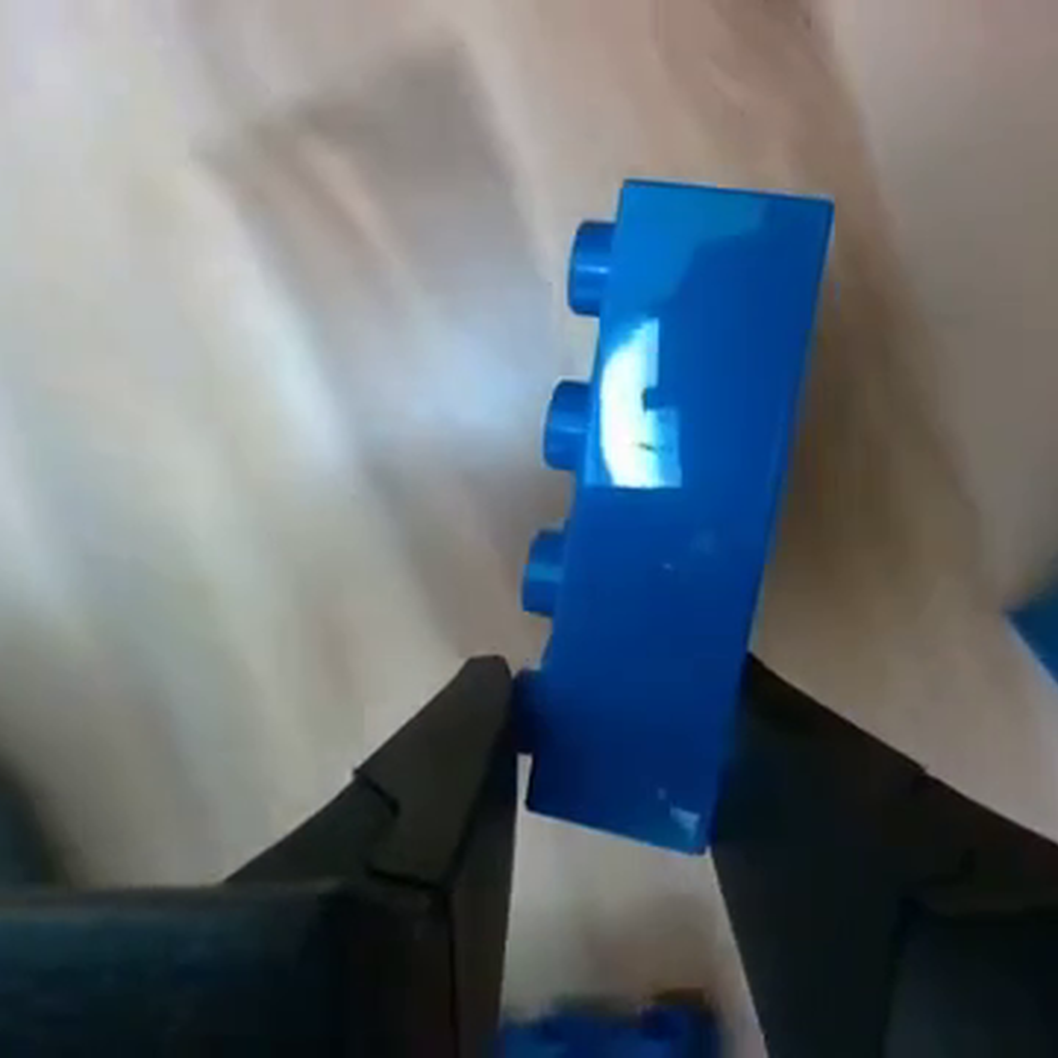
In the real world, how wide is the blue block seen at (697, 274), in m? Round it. 0.02m
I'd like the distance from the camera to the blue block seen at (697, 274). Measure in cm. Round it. 9cm
